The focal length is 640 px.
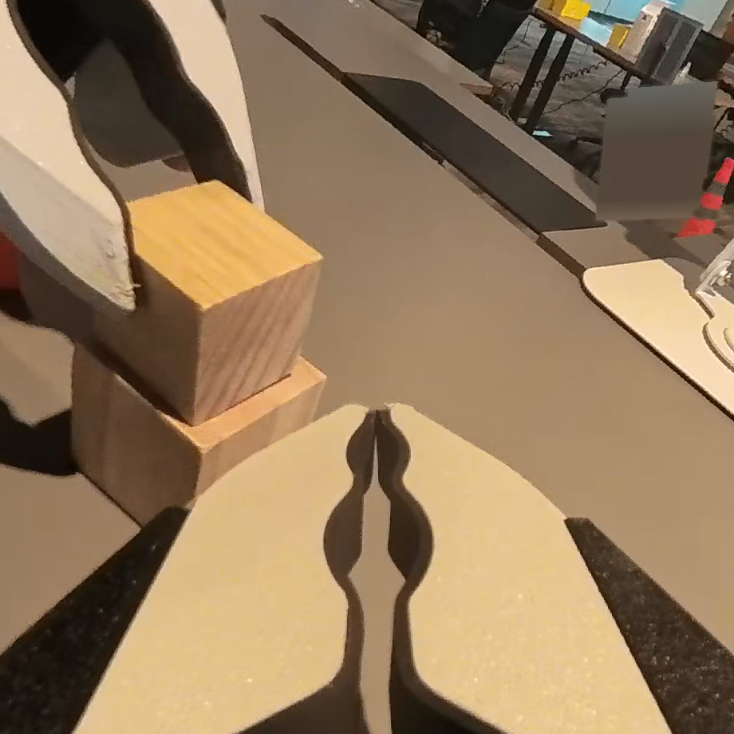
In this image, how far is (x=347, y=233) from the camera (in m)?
0.381

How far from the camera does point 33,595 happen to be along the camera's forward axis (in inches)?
6.55

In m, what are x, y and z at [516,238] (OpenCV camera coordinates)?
(0.103, -0.083, 0.454)

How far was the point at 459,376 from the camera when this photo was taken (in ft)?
1.009

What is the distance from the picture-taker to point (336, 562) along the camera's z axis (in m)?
0.097

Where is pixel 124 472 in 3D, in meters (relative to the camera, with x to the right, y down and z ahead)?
(-0.070, 0.032, 0.186)

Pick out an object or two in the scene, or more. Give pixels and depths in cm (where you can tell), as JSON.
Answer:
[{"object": "grey worktop", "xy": [440, 282], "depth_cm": 37.2}, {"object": "orange traffic cone", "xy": [709, 201]}]

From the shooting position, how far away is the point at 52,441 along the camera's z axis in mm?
207

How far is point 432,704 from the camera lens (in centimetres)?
6.4

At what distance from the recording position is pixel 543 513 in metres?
0.091

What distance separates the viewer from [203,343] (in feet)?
0.479
